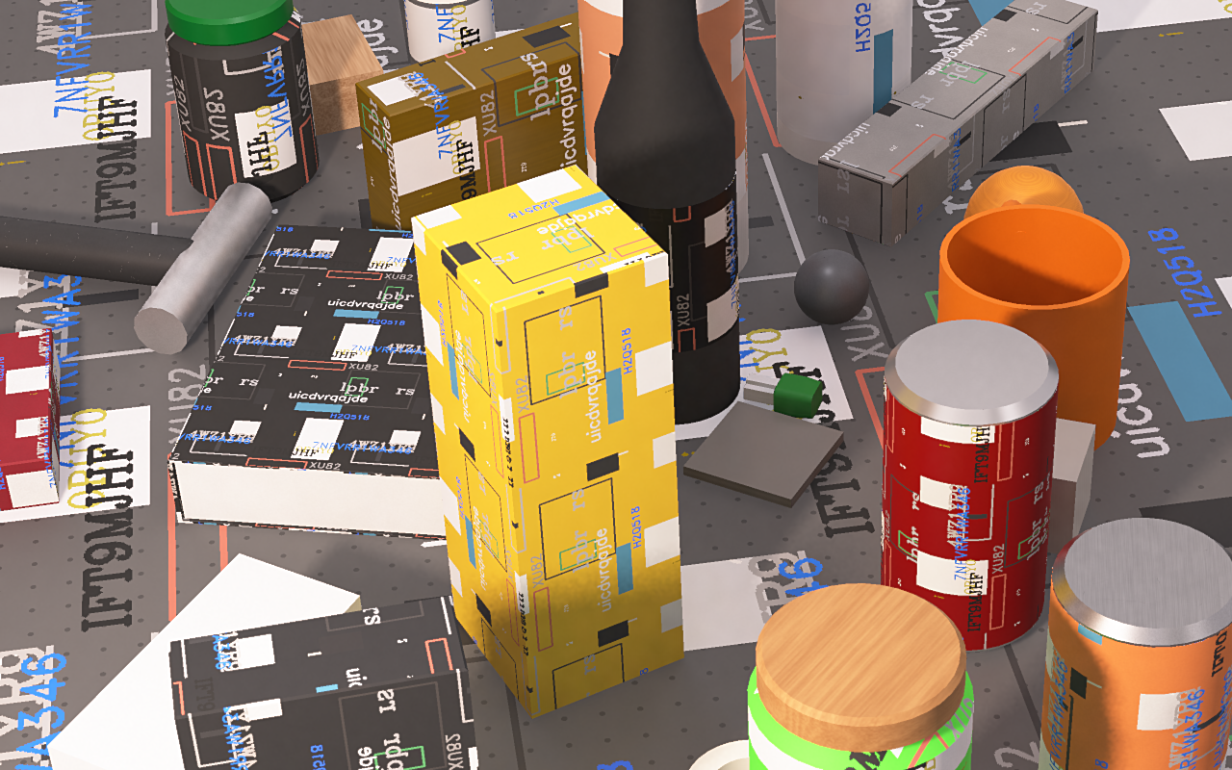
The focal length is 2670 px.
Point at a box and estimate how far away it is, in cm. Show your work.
Position in the image: (955, 118)
Edges: (923, 75), (994, 156)
Apparent span = √((994 − 923)² + (156 − 75)²) = 108 px
True span ≈ 5.5 cm
Depth = focal length × true span ÷ apparent span = 2670 × 5.5 ÷ 108 = 136.0 cm
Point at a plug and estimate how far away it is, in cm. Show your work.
Position in the image: (785, 394)
Edges: (745, 385), (821, 401)
Apparent span = √((821 − 745)² + (401 − 385)²) = 78 px
True span ≈ 3.5 cm
Depth = focal length × true span ÷ apparent span = 2670 × 3.5 ÷ 78 = 119.8 cm
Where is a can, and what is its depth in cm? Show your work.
Position in the image: (969, 475)
Edges: (883, 482), (1051, 489)
Apparent span = √((1051 − 883)² + (489 − 482)²) = 168 px
True span ≈ 6.5 cm
Depth = focal length × true span ÷ apparent span = 2670 × 6.5 ÷ 168 = 103.3 cm
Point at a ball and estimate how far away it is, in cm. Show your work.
Position in the image: (832, 287)
Edges: (794, 286), (868, 286)
Apparent span = 868 − 794 = 74 px
True span ≈ 3.4 cm
Depth = focal length × true span ÷ apparent span = 2670 × 3.4 ÷ 74 = 122.7 cm
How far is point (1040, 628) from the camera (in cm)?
107.4
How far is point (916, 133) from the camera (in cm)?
131.0
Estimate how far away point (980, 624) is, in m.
1.05
